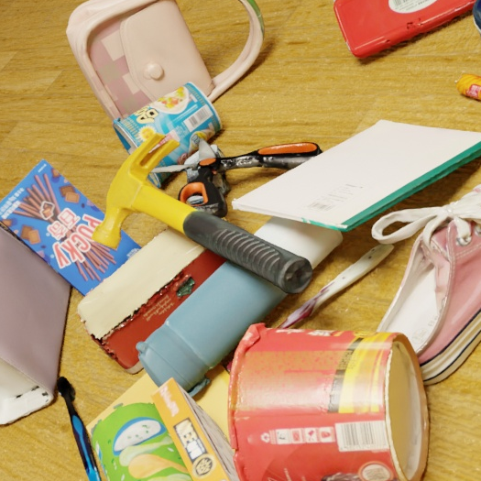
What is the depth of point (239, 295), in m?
0.738
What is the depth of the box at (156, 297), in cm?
85.7
